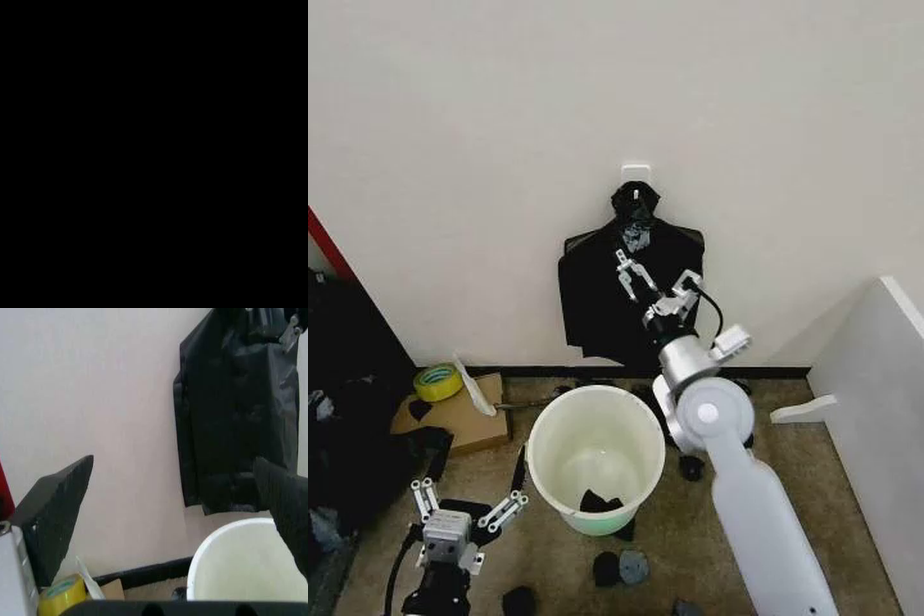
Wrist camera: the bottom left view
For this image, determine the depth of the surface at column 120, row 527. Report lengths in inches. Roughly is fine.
about 23 inches
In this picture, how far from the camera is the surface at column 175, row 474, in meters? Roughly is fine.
about 0.56 meters
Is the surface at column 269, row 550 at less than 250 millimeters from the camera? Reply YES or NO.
NO
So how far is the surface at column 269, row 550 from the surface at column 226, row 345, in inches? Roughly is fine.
about 13 inches
